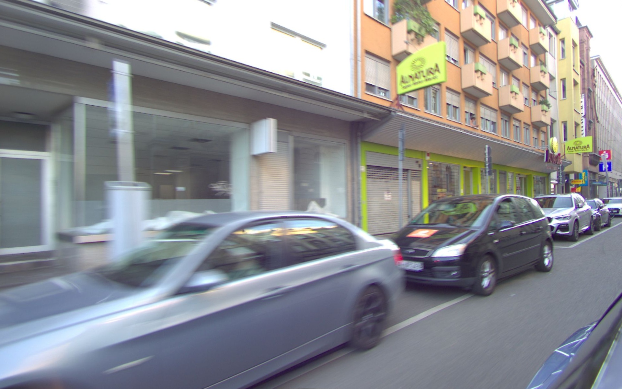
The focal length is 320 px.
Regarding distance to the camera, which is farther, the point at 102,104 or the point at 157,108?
the point at 157,108

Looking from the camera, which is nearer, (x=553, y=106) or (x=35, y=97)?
(x=35, y=97)

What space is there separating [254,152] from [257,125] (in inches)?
25.9

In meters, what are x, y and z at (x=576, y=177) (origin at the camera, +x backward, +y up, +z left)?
(-33.31, 1.35, -27.92)

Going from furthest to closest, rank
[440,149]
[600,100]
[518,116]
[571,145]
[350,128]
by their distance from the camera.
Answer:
[600,100] → [571,145] → [518,116] → [440,149] → [350,128]

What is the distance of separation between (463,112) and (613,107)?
177 ft

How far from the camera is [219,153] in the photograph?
513 inches

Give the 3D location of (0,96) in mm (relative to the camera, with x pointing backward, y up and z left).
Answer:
(-5927, 1666, 5640)

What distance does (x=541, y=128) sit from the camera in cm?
2494

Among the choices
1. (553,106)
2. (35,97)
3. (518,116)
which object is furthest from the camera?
(553,106)

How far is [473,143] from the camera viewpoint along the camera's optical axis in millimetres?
14483

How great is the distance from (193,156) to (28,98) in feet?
26.1

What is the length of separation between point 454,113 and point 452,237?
1294 cm

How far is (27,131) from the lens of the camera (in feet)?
24.8

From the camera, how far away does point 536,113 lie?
23341 mm

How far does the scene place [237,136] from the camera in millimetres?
8808

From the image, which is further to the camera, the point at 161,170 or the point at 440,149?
the point at 161,170

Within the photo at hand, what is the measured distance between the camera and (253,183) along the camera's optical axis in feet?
27.5

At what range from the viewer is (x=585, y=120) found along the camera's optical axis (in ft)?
108

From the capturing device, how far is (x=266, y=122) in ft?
25.7

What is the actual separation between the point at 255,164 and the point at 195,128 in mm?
1811

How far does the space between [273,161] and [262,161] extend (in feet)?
1.13

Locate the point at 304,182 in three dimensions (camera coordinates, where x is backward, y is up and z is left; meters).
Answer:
(-11.92, 0.32, 0.10)
